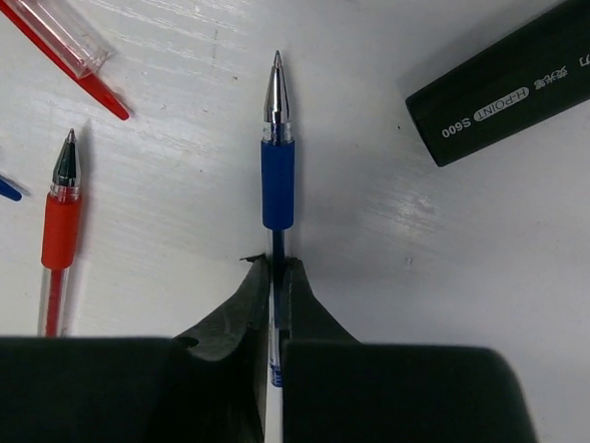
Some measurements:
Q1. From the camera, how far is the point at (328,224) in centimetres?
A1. Approximately 13.9 centimetres

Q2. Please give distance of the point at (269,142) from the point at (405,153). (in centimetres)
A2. Approximately 4.3 centimetres

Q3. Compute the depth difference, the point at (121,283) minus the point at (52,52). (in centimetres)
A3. Approximately 4.8 centimetres

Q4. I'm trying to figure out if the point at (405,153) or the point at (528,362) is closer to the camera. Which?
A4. The point at (405,153)

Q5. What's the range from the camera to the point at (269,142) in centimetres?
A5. Approximately 11.9 centimetres

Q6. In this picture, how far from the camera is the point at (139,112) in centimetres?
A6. Approximately 12.0 centimetres

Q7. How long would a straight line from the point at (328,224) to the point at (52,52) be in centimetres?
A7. Approximately 9.7 centimetres

